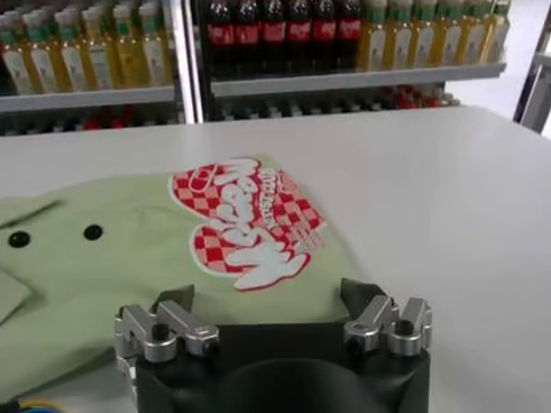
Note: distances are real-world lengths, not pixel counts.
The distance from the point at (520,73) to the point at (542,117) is 856 mm.
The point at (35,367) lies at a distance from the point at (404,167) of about 391 mm.
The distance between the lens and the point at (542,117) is 1038 mm.
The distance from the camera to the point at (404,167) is 434 mm.
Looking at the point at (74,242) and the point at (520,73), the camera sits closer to the point at (74,242).
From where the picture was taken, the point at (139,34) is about 994 mm away.
